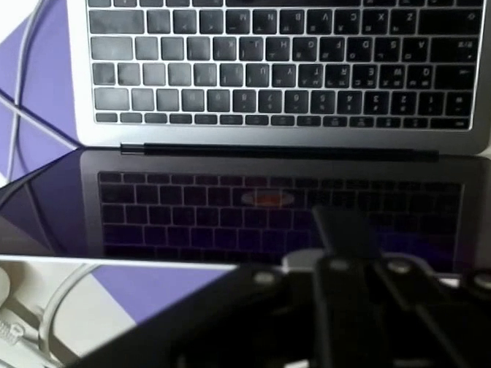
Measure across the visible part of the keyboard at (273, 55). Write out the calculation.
Actual size ~ 27.5 cm
Opposite edges: (90, 57), (478, 54)
Size in the image = sqrt((478 - 90)**2 + (57 - 54)**2) = 388 px
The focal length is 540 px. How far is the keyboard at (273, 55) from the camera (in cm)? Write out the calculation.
Depth = focal length * actual size / size in the image = 540 * 27.5 / 388 = 38.3 cm
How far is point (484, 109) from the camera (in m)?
0.379
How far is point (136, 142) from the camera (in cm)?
40.8
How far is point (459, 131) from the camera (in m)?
0.384
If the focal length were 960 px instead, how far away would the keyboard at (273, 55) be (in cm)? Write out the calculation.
Depth = focal length * actual size / size in the image = 960 * 27.5 / 388 = 68.0 cm
